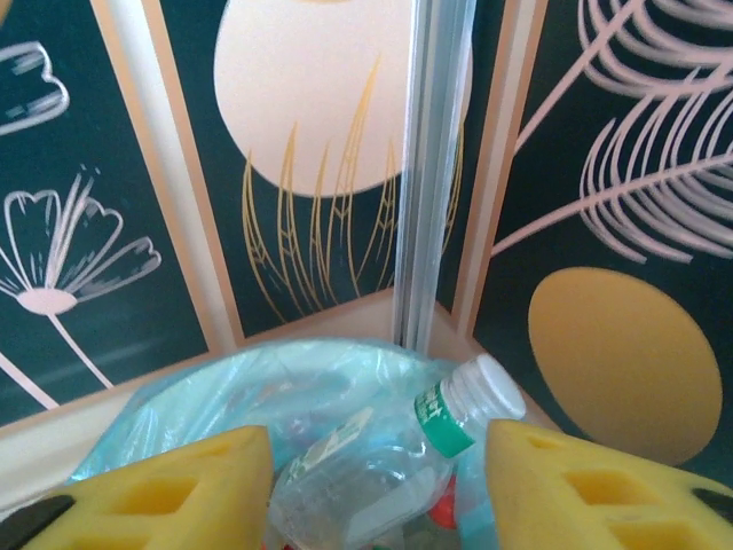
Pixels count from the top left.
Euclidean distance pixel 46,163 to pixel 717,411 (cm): 52
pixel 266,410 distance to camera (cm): 30
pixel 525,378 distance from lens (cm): 49
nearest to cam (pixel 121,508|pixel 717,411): pixel 121,508
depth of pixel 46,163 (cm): 34
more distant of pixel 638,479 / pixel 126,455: pixel 126,455
